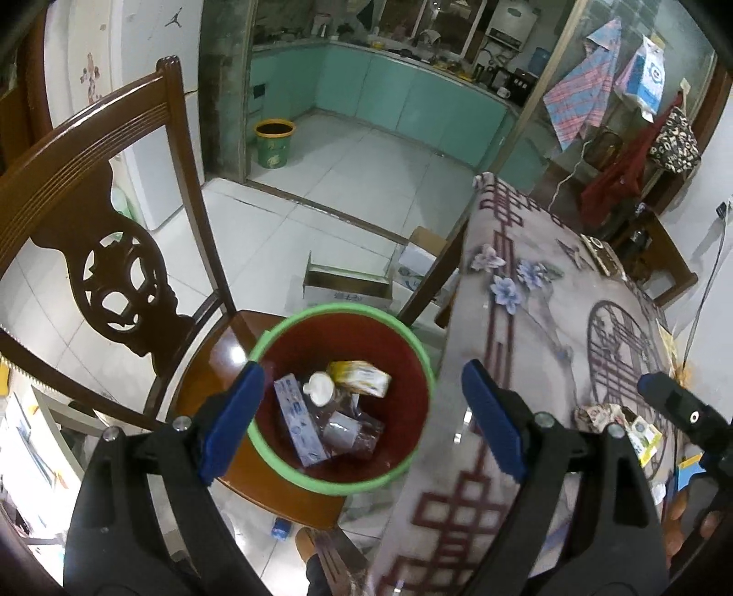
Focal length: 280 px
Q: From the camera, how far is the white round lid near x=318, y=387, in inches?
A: 15.1 in.
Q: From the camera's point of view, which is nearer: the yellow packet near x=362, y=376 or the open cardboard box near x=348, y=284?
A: The yellow packet.
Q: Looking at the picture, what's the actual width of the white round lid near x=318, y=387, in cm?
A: 4.5 cm.
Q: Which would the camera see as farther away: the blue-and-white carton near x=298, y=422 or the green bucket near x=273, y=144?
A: The green bucket.
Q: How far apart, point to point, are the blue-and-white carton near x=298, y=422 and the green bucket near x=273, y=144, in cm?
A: 160.3 cm.
